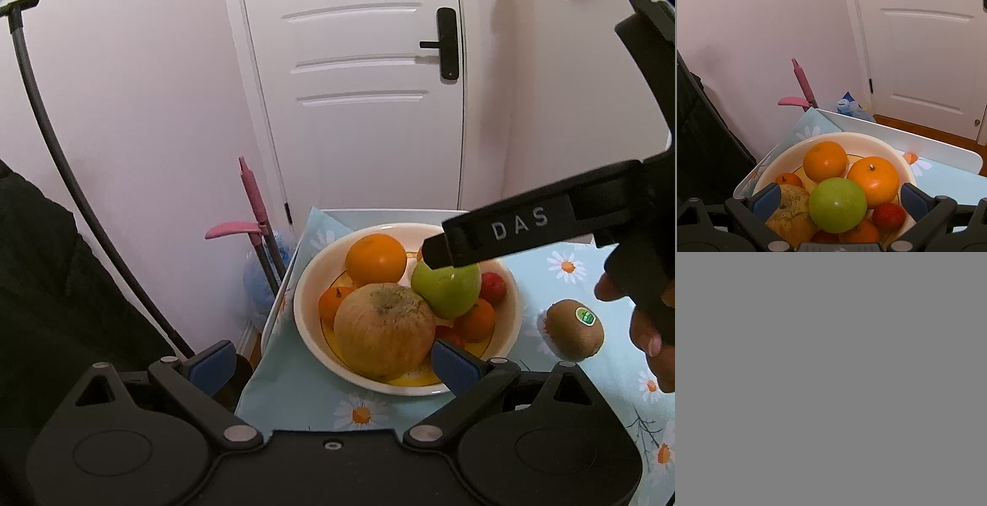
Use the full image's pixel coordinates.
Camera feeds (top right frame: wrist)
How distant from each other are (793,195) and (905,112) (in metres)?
1.313

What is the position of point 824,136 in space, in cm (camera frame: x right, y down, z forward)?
(-1.2, 1.5, 31.1)

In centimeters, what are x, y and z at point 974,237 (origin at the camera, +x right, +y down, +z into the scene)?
(4.7, 3.6, 5.0)

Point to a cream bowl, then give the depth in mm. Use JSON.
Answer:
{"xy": [904, 168], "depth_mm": 235}

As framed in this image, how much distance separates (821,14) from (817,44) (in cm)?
16.2

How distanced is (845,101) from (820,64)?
26.3cm

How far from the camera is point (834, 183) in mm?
192

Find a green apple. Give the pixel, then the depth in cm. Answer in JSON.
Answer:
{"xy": [838, 207], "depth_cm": 17.6}

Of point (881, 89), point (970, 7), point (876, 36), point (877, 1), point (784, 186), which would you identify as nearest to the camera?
point (784, 186)

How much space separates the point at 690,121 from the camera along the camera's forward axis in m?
0.449

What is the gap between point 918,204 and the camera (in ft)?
0.342

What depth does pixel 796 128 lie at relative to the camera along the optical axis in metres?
0.325

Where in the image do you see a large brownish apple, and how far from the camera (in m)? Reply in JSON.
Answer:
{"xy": [793, 215], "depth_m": 0.187}

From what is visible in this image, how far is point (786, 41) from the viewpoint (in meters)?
0.848

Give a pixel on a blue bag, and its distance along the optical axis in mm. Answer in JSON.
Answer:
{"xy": [851, 106], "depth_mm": 934}

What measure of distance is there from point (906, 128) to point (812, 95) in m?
1.047

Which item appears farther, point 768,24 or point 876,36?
point 876,36

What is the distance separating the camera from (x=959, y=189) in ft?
0.736

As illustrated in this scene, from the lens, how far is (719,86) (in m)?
0.655

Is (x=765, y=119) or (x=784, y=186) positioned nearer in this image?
(x=784, y=186)

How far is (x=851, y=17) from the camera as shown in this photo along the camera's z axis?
112.7 centimetres
